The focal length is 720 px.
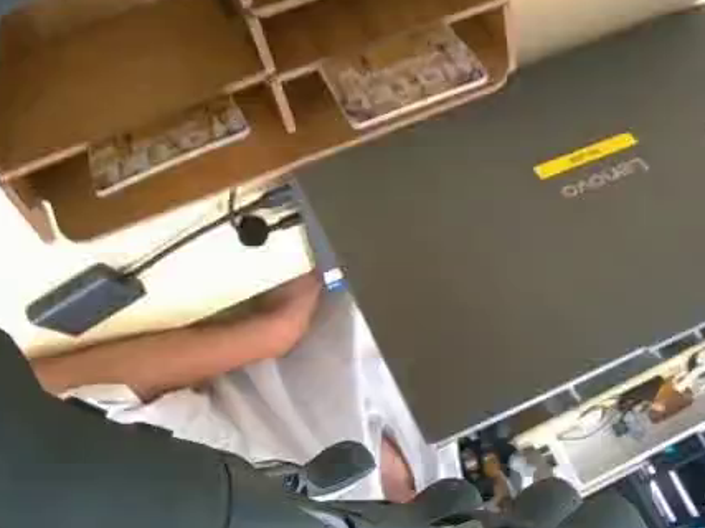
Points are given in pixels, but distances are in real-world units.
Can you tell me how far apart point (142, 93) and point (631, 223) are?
0.912 ft

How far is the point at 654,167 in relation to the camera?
0.43 metres

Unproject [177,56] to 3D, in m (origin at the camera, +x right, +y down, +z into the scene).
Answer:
(-0.064, -0.077, 0.285)

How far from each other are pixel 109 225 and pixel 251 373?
0.44m

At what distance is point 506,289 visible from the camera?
398 millimetres

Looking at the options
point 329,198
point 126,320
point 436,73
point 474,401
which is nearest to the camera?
point 436,73

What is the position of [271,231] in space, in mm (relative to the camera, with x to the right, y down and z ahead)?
(-61, -25, 580)

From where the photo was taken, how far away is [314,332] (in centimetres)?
74.2

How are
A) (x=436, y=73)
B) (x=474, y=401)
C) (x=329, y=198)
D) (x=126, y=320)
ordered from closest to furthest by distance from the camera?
1. (x=436, y=73)
2. (x=474, y=401)
3. (x=329, y=198)
4. (x=126, y=320)

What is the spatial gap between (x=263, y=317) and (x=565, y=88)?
14.22 inches

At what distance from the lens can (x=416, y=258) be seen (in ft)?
1.40

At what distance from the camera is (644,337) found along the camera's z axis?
0.36 meters

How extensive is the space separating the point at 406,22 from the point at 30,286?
381 millimetres

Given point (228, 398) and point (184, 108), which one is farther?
point (228, 398)

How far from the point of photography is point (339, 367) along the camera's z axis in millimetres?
716

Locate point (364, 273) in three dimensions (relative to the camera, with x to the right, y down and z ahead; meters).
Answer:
(0.008, 0.006, 0.426)

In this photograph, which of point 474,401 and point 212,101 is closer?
point 212,101

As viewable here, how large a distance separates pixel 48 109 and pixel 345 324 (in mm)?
484

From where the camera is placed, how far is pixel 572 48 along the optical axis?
52.2 cm

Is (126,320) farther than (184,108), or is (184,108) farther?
(126,320)

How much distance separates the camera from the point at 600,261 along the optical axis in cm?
39.8

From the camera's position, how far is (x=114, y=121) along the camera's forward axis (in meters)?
0.27

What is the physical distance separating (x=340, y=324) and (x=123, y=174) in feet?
1.63
